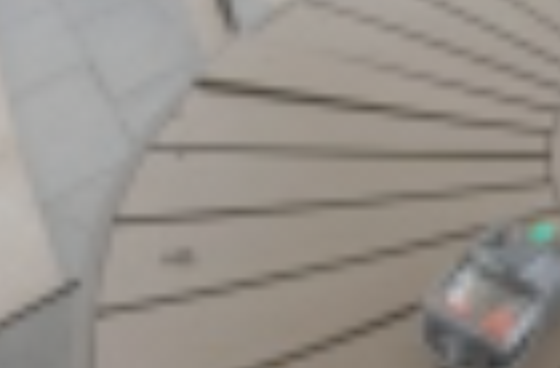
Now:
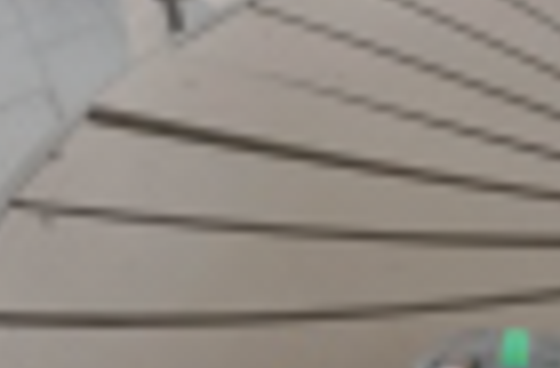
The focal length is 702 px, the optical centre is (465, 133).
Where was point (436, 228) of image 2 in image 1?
[441, 150]
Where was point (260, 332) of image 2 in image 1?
[333, 213]
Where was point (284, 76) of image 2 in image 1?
[335, 53]
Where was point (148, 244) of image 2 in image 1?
[254, 166]
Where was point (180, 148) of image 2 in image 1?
[267, 104]
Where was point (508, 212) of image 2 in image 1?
[487, 140]
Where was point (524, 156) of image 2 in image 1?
[499, 104]
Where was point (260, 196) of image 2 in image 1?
[326, 133]
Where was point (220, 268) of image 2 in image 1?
[304, 178]
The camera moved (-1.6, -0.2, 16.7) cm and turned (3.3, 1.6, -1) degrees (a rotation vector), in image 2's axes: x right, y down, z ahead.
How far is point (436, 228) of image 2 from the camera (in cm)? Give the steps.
Match in image 1: (441, 150)
Lens distortion: small
Corrected for the turn = (441, 150) rotated by (-3.3, -1.6, 1) degrees = (421, 190)
Shift in y = 190 - 228 = -38 px
Pixels from centre = 190 - 133 = 57 px
Depth = (focal length · move down - pixels from centre · move ahead) / shift = (702 · (-0.2) - 57 · 16.7) / (-38) = (-140.4 - 951.9) / (-38) = -1092.3 / (-38) = 28.7 cm
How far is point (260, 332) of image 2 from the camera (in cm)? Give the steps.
Match in image 1: (333, 213)
Lens distortion: too large to triangulate
Depth ≈ 24.2 cm
